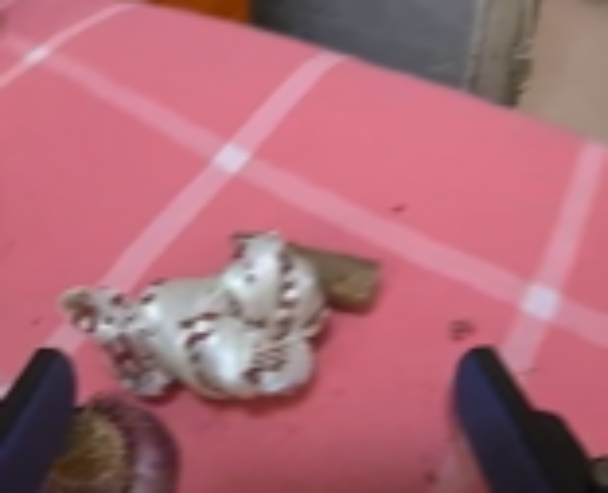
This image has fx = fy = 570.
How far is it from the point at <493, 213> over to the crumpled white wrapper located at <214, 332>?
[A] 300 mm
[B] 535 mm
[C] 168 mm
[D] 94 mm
[D]
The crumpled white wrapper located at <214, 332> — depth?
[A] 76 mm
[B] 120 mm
[B]
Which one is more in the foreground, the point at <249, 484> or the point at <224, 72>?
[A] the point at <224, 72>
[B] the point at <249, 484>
[B]
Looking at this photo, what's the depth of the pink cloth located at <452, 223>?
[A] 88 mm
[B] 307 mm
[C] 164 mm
[C]
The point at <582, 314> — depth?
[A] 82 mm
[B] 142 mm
[B]
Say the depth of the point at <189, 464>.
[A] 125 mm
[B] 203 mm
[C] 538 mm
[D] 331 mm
[A]
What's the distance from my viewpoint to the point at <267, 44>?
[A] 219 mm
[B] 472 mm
[A]
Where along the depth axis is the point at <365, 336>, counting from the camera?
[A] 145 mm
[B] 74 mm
[A]
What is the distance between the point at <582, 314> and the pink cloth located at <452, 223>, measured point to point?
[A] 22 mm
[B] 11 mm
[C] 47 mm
[C]
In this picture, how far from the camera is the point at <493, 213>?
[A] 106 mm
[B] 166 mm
[B]
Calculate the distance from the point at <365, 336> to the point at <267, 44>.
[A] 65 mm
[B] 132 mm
[B]
